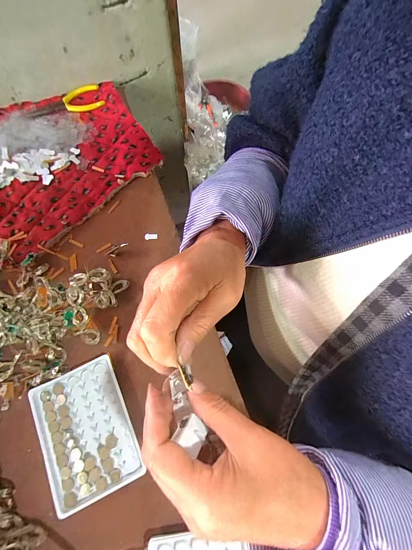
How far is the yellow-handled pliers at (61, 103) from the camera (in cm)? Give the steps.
Edges: (24, 113), (99, 88)
Real size across the line of sight: about 13.1 cm
Size in the image = sqrt((99 - 24)^2 + (113 - 88)^2) = 79 px
Focal length: about 250 px
Depth = focal length * real size / size in the image = 250 * 13.1 / 79 = 41.5 cm
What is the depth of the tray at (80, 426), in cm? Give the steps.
Edges: (62, 374), (104, 497)
Real size across the line of sight: about 14.2 cm
Size in the image = sqrt((104 - 62)^2 + (497 - 374)^2) = 130 px
Depth = focal length * real size / size in the image = 250 * 14.2 / 130 = 27.3 cm
